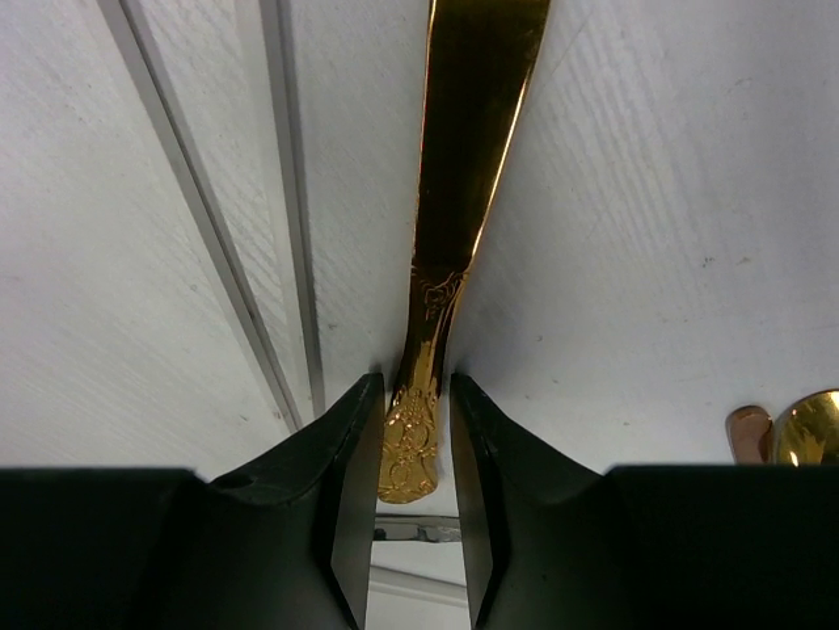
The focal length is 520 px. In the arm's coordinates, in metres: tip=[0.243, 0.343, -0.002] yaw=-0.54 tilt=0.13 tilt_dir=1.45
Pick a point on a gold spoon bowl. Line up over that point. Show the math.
Gold spoon bowl: pixel (806, 425)
Where the gripper would land: (415, 385)
Offset right in the picture ≈ 0.112 m
Offset up in the picture ≈ -0.008 m
Picture right, in the arm's axes = (cos(yaw), sin(yaw)) = (cos(-0.54), sin(-0.54)) = (0.858, -0.514)
Picture up, in the arm's axes = (-sin(yaw), cos(yaw)) = (0.514, 0.858)
Move = offset right · picture right + offset up · picture up = 0.112 · (0.858, -0.514) + (-0.008) · (0.514, 0.858) = (0.092, -0.064) m
Target = tip + move = (0.243, 0.343) + (0.092, -0.064) = (0.335, 0.279) m
Distance to move = √(0.092² + (-0.064)²) = 0.112 m
Lined up before the move (within 0.02 m)? 0.112 ≥ 0.02, so no
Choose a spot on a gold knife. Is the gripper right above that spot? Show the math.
Gold knife: pixel (459, 197)
Where the gripper would land: (415, 385)
Offset right in the picture ≈ 0.010 m
Offset up in the picture ≈ 0.062 m
Picture right, in the arm's axes = (cos(yaw), sin(yaw)) = (cos(-0.54), sin(-0.54)) = (0.858, -0.514)
Picture up, in the arm's axes = (-sin(yaw), cos(yaw)) = (0.514, 0.858)
Move = offset right · picture right + offset up · picture up = 0.010 · (0.858, -0.514) + 0.062 · (0.514, 0.858) = (0.040, 0.048) m
Target = tip + move = (0.243, 0.343) + (0.040, 0.048) = (0.283, 0.391) m
Distance to move = √(0.040² + 0.048²) = 0.062 m
Lined up (within 0.02 m)? 0.062 ≥ 0.02, so no
